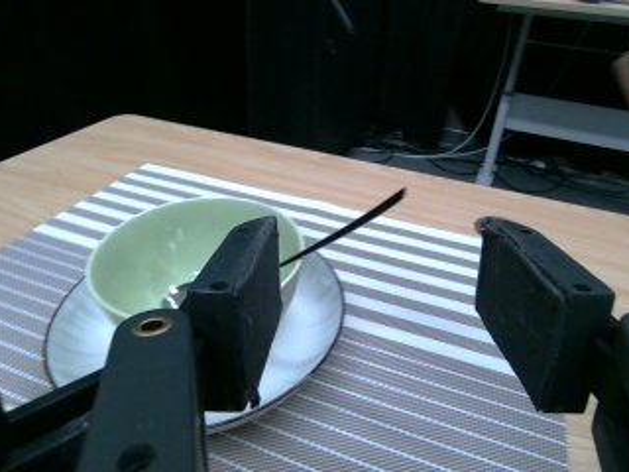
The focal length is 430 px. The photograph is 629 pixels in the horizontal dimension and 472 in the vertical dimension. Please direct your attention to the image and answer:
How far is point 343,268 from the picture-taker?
0.356m

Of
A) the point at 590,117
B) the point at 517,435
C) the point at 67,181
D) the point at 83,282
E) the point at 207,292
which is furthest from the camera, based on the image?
the point at 590,117

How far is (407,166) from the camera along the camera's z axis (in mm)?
1933

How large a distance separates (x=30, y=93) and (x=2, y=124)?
0.345 feet

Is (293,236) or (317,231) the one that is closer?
(293,236)

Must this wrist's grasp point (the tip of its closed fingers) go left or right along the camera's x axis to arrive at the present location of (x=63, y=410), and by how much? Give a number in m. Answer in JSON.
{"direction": "left", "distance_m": 0.055}

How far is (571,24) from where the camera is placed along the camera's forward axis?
5.109 ft

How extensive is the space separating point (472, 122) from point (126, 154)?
1.787 metres

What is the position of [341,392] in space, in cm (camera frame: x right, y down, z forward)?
(1.7, 9.5, 26.0)

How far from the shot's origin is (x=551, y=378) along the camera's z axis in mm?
73

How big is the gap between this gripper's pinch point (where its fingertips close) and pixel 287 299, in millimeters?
140

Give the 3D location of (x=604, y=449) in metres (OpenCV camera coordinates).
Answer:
(0.046, 0.034, 0.064)

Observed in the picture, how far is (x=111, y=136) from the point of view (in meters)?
0.578

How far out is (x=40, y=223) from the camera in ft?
1.351

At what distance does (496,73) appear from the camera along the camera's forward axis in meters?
1.797

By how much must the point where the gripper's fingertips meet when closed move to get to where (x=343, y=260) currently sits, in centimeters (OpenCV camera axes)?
(0.8, 1.4, 25.2)

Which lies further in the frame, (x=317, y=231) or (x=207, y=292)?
(x=317, y=231)

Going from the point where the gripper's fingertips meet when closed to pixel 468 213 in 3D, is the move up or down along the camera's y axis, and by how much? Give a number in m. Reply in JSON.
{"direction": "up", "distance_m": 0.030}

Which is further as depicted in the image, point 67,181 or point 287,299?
point 67,181

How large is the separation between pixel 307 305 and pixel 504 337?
220mm

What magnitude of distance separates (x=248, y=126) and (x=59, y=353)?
132.6cm

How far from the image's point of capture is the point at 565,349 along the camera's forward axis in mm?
70

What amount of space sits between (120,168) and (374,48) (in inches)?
63.15

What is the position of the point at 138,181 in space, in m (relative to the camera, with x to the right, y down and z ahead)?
(-0.190, -0.059, 0.478)

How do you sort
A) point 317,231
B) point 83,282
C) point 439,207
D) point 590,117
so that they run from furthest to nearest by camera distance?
point 590,117
point 439,207
point 317,231
point 83,282

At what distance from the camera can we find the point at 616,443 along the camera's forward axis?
0.062m

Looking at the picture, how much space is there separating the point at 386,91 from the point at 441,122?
306 mm
